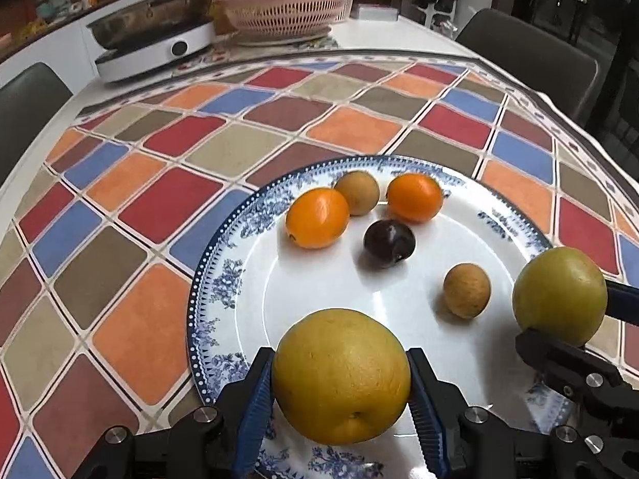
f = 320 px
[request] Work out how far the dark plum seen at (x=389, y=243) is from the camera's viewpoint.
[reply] 16.0cm
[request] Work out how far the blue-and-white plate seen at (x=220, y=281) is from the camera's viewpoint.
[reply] 15.6cm
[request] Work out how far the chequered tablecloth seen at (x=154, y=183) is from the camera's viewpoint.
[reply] 21.9cm
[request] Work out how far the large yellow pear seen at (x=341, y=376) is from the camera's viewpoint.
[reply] 8.6cm
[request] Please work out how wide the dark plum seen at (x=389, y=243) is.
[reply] 2.5cm
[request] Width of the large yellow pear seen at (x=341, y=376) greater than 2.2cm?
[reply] Yes
